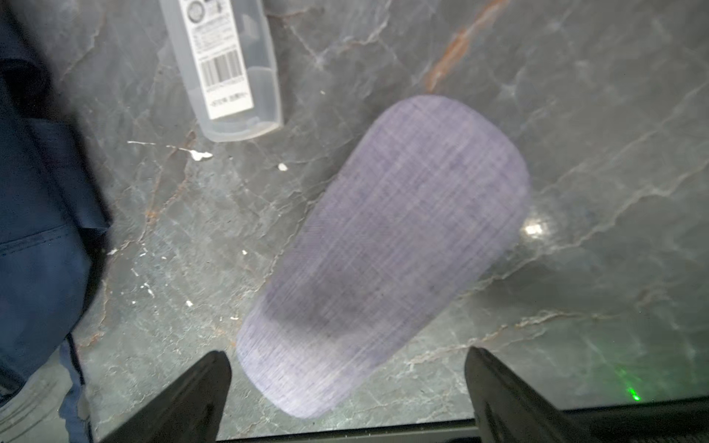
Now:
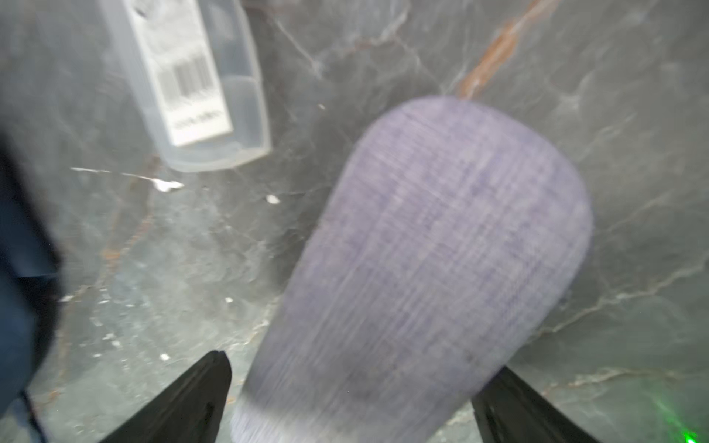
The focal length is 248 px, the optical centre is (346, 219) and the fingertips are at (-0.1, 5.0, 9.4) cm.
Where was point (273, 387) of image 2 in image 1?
[281, 301]
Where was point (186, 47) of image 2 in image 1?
[223, 44]
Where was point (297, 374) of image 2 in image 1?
[302, 291]
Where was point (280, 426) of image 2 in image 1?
[282, 333]
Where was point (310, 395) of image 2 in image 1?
[310, 307]
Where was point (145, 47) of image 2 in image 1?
[193, 44]
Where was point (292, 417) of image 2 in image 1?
[293, 325]
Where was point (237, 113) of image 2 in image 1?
[258, 95]
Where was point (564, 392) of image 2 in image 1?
[512, 332]
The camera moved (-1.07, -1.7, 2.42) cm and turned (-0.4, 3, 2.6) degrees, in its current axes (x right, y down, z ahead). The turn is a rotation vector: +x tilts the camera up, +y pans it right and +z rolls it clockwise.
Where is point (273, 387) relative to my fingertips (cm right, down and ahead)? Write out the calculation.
Same point in image 1: (281, 301)
Lens distortion: small
Without the rotation = (281, 301) rotated by (0.4, -3, -2.6) degrees = (271, 303)
Shift in y = 303 − 387 = -84 px
Pixels from centre = 303 − 219 = 84 px
Depth = (focal length × move down − pixels from centre × move ahead) / shift = (248 × (-1.7) − 84 × 2.42) / (-84) = (-421.6 − 203.28) / (-84) = -624.88 / (-84) = 7.4 cm
Right of the camera ≈ -2.2 cm
Down from the camera ≈ 4.7 cm
From the fingertips = (right, down, depth) − fingertips = (-2.2, 4.7, 7.4) − (-0.1, 5.0, 9.4) = (-2.1, -0.3, -2.0) cm
If I closed now, would that point be between the fingertips? maybe
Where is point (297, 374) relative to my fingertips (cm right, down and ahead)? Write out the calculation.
Same point in image 1: (302, 291)
Lens distortion: small
Without the rotation = (302, 291) rotated by (0.4, -3, -2.6) degrees = (292, 292)
Shift in y = 292 − 374 = -82 px
Pixels from centre = 292 − 219 = 73 px
Depth = (focal length × move down − pixels from centre × move ahead) / shift = (248 × (-1.7) − 73 × 2.42) / (-82) = (-421.6 − 176.66) / (-82) = -598.26 / (-82) = 7.3 cm
Right of the camera ≈ -1.4 cm
Down from the camera ≈ 4.3 cm
From the fingertips = (right, down, depth) − fingertips = (-1.4, 4.3, 7.3) − (-0.1, 5.0, 9.4) = (-1.3, -0.7, -2.1) cm
If I closed now, would that point be between the fingertips? maybe
